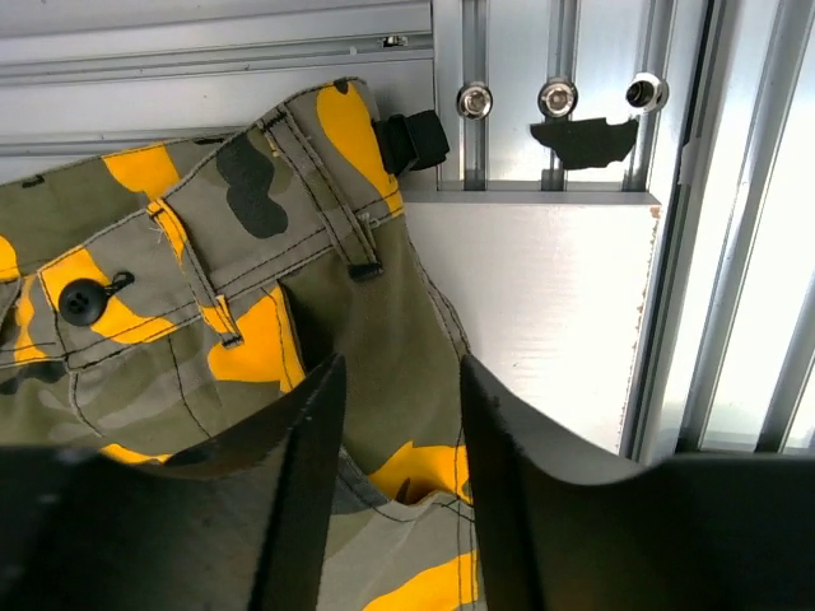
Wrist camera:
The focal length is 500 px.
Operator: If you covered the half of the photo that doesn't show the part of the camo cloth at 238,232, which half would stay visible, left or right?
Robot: Left
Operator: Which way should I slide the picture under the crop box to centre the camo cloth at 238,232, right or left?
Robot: Right
